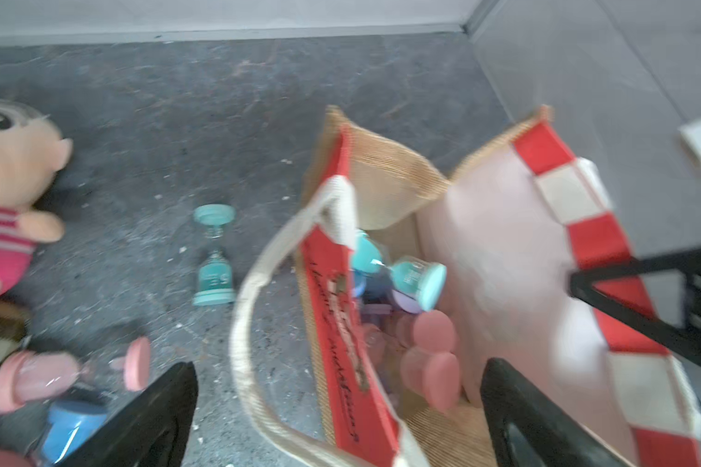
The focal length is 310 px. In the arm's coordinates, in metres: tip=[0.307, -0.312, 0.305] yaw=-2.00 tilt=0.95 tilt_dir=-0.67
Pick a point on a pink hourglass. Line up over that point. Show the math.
Pink hourglass: pixel (25, 381)
Spot straight below the gripper: (261, 369)
Gap right in the picture ≈ -0.195 m
Gap up in the picture ≈ -0.006 m
Picture right, in the arm's axes = (cos(yaw), sin(yaw)) = (cos(-2.00), sin(-2.00)) = (-0.416, -0.909)
Picture up, in the arm's axes = (-sin(yaw), cos(yaw)) = (0.909, -0.416)
Move = gap right × picture right + gap up × picture up = -0.195 × (-0.416, -0.909) + (-0.006) × (0.909, -0.416) = (0.076, 0.180) m
Target = tip + move = (0.307, -0.312) + (0.076, 0.180) = (0.383, -0.132) m
Length of the move = √(0.076² + 0.180²) = 0.195 m
Already lined up (within 0.02 m)? 0.195 ≥ 0.02, so no
